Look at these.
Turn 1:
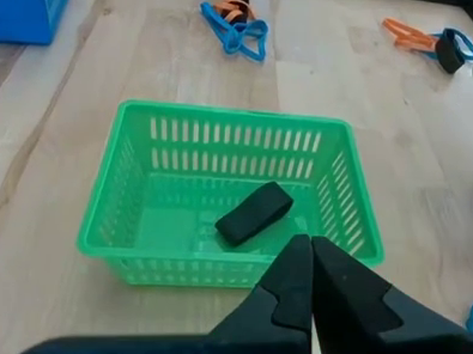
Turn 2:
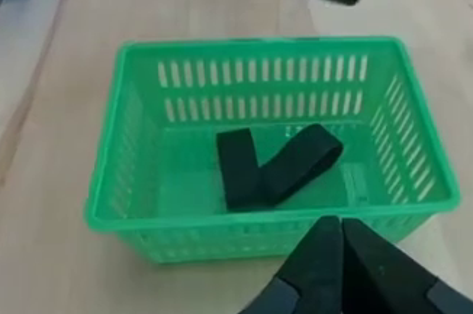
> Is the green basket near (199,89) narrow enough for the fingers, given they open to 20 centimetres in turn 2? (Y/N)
Y
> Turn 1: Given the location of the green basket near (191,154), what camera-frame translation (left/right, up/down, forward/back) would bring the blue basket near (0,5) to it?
Right: 16.9 centimetres, down: 12.8 centimetres, back: 4.5 centimetres
